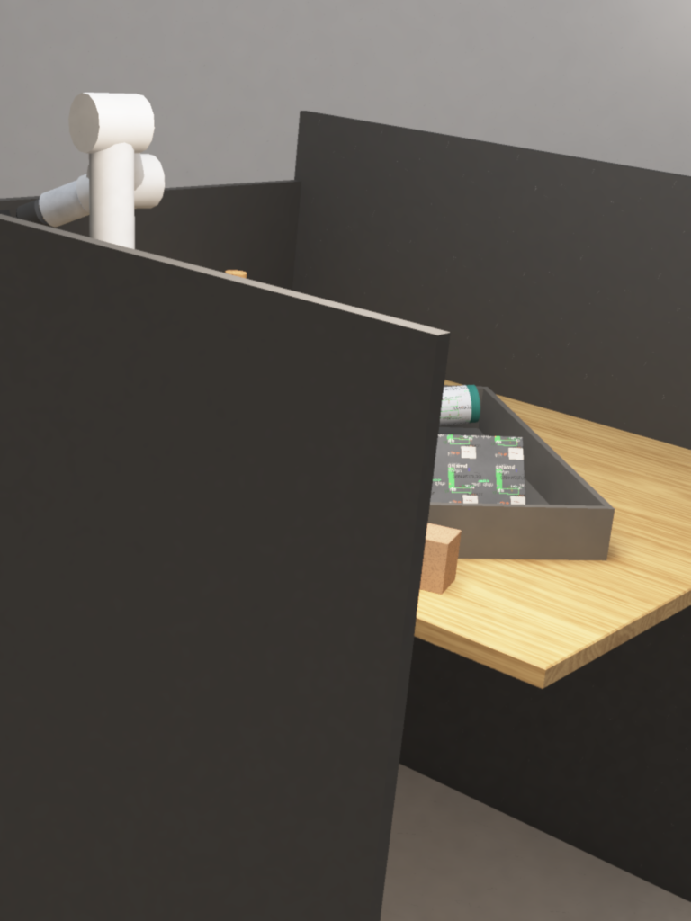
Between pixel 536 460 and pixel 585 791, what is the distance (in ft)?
2.873

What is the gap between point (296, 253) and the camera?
3.085 meters

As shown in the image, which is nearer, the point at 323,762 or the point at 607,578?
the point at 323,762

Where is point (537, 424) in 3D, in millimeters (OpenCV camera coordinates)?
(341, -63, 2667)

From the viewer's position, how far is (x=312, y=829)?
154.7 centimetres

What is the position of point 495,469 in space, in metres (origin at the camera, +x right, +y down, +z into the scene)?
(0.211, 0.013, 2.114)

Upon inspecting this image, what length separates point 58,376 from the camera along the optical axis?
1668 mm

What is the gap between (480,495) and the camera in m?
2.101

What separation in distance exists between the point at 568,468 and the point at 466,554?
266 millimetres

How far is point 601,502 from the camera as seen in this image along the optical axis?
2.045 meters

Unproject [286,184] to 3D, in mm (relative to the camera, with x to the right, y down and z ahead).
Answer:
(-118, -552, 3008)

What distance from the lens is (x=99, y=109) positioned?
2.060m

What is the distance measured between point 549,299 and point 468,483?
735mm

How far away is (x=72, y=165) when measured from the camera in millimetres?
5840

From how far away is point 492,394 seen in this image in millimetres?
2534

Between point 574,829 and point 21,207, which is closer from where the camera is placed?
point 21,207

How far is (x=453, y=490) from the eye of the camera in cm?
209.3

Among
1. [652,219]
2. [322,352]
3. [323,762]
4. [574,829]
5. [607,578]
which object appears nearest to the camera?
[322,352]

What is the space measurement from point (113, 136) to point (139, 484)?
671mm

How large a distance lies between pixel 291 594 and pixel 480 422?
3.695 feet

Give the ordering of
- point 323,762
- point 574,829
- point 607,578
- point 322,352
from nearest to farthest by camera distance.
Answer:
point 322,352, point 323,762, point 607,578, point 574,829

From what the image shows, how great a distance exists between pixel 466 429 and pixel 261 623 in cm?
110.0
